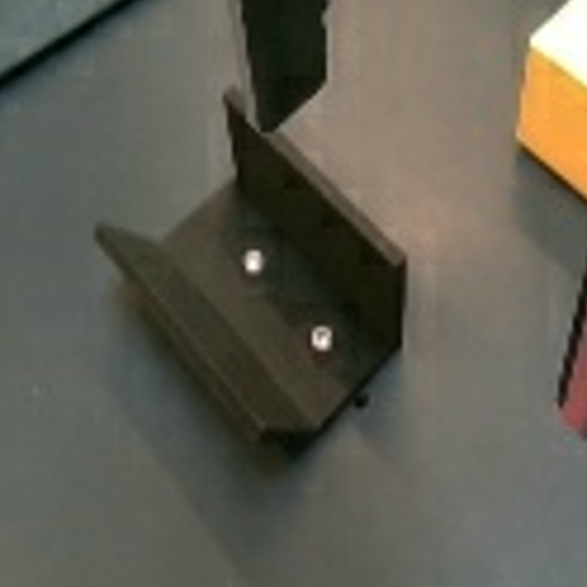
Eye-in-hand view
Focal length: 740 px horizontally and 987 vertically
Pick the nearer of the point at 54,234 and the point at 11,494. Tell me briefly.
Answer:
The point at 11,494 sits closer.
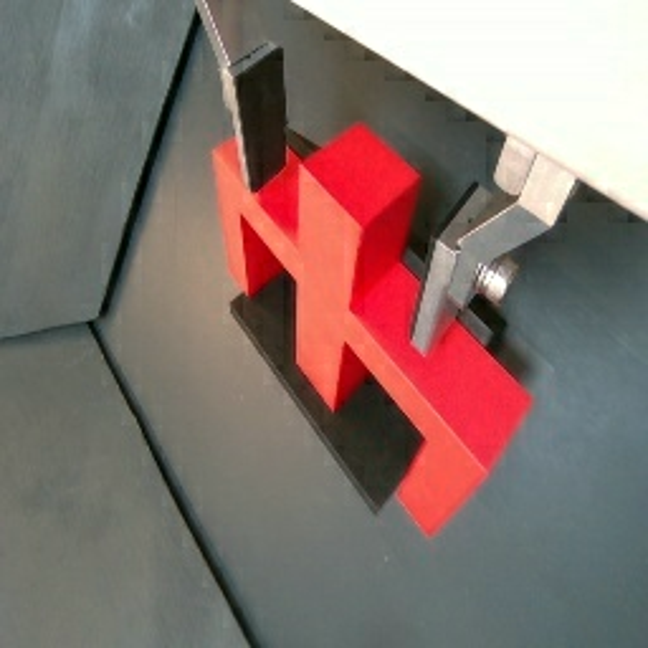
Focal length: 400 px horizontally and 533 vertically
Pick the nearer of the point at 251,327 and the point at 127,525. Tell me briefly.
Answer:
The point at 251,327 sits closer.
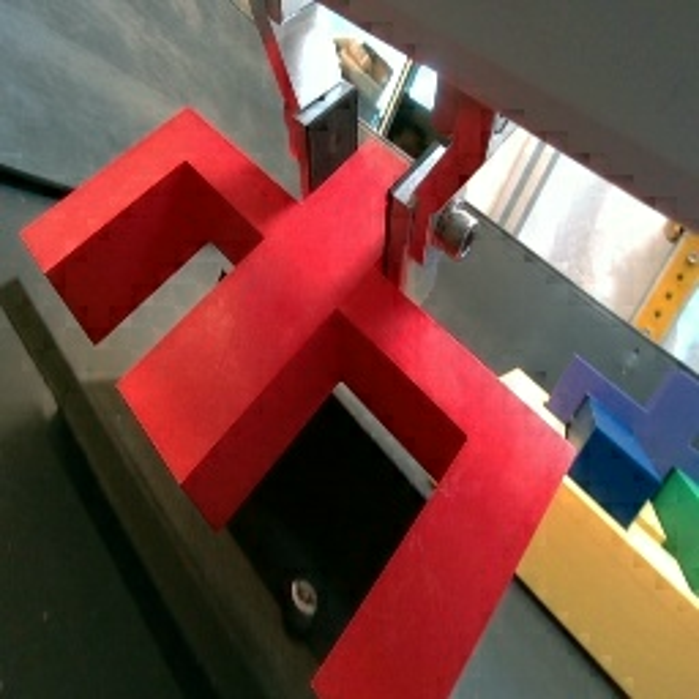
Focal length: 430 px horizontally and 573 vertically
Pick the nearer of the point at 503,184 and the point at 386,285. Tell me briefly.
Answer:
The point at 386,285 sits closer.
